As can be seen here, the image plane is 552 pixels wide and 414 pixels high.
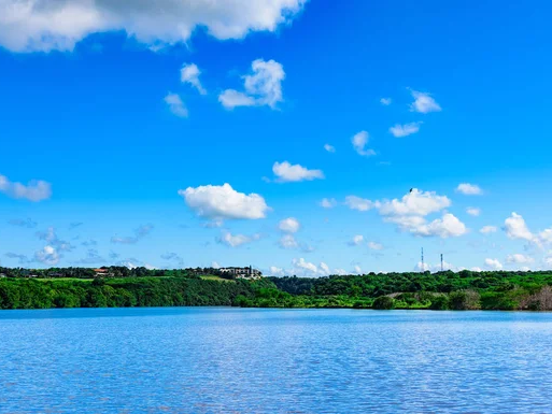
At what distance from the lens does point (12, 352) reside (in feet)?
234

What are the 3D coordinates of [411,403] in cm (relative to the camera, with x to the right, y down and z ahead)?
(739, 1073, 3651)

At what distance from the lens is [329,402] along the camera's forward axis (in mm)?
37134

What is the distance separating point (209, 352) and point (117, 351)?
9.88m

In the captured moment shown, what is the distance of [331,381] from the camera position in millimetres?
45316

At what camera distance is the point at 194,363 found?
58.1m

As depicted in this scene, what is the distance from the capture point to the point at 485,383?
4343cm

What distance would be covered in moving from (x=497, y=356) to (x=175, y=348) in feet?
111

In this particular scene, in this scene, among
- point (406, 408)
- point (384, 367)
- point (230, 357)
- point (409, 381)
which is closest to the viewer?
point (406, 408)

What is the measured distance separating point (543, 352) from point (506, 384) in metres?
23.8

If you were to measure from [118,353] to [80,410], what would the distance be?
32.9 m

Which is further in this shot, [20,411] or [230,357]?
[230,357]

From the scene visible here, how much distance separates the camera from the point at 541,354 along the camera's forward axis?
203 ft

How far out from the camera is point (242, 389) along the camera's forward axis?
42640mm

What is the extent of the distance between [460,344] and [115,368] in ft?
125

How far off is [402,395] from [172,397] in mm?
13638

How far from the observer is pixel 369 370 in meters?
50.9

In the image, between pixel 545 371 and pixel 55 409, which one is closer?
pixel 55 409

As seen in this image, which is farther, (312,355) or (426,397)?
(312,355)

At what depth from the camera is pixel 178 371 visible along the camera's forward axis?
52586 millimetres

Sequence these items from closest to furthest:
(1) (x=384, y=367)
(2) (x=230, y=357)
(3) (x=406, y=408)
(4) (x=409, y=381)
(3) (x=406, y=408) < (4) (x=409, y=381) < (1) (x=384, y=367) < (2) (x=230, y=357)

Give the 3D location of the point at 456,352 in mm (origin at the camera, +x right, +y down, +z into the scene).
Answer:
(17510, 14081, 64873)

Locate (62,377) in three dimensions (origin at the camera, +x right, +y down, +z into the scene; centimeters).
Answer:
(-1556, 1250, 4911)
